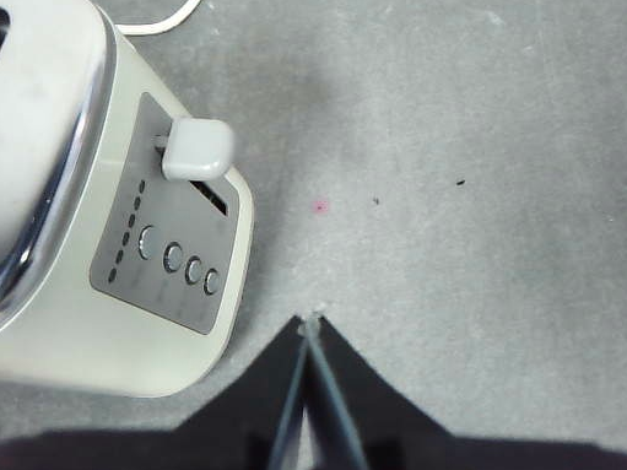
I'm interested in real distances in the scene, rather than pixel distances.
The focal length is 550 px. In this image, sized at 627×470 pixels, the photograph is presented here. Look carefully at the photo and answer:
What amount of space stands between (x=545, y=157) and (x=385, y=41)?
140mm

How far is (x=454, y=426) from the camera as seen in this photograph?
0.978ft

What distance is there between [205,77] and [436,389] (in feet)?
0.915

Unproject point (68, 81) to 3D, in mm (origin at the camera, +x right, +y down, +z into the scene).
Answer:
(-89, -56, 202)

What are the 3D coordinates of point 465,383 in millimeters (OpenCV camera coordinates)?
(83, 81, 304)

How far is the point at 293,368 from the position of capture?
3.98 inches

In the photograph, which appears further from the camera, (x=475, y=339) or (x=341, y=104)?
(x=341, y=104)

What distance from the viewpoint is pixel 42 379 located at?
235mm

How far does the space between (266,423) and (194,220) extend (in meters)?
0.196

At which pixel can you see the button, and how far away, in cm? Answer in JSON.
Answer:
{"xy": [198, 149], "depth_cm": 23.4}

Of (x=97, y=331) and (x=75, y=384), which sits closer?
(x=97, y=331)

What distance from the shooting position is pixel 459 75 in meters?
0.367

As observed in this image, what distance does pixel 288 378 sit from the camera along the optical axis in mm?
97

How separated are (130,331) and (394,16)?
0.947 ft

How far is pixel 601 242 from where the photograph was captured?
310 mm

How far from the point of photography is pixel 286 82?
1.316ft

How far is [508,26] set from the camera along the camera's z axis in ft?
1.216

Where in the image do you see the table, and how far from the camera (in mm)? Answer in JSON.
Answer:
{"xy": [503, 109], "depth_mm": 351}

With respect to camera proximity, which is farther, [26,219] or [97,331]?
[97,331]
